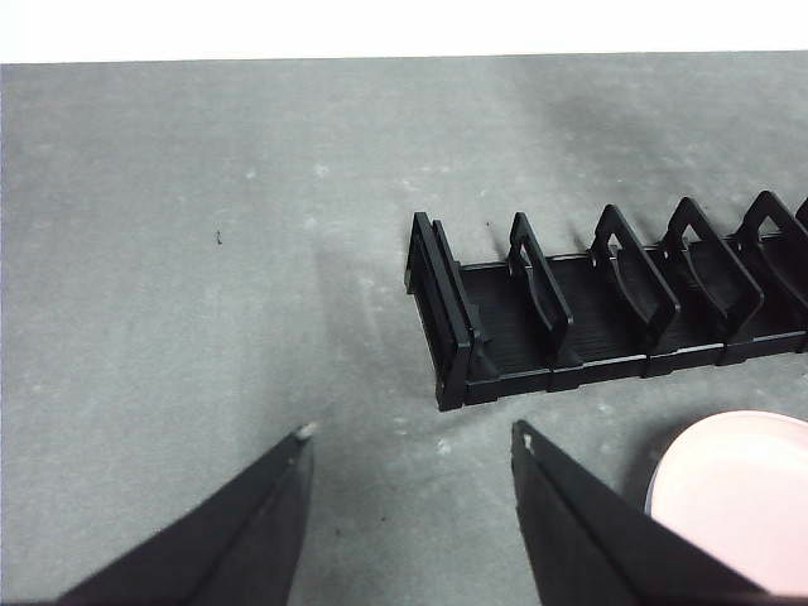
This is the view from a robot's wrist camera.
* **the pink plate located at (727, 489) depth from viewpoint:** 38.2 cm.
* **Cam-frame end effector up/down to face the pink plate:** Down.
* **gripper lateral delta to the black rack located at (532, 321):** Right by 9.2 cm.
* **remaining gripper advance to the black rack located at (532, 321):** 31.2 cm.
